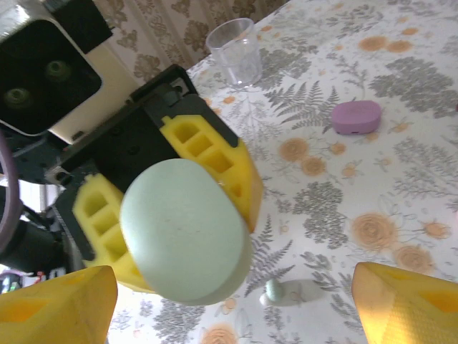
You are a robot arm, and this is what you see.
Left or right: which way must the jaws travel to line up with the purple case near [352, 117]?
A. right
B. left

A. right

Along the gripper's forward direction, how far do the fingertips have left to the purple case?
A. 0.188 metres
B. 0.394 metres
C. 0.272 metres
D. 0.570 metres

C. 0.272 metres

